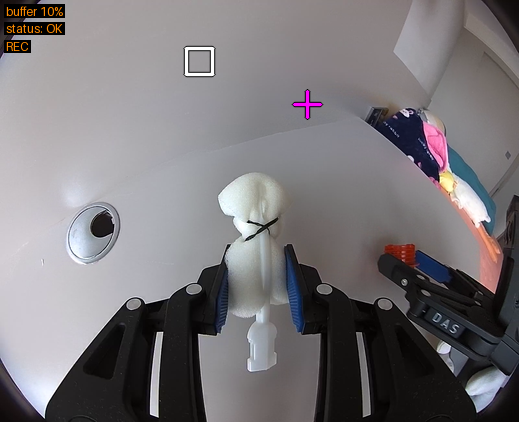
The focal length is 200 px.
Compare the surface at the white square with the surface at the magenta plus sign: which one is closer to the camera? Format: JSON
{"answer": "surface at the white square"}
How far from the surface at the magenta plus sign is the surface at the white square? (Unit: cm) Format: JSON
{"answer_cm": 19.1}
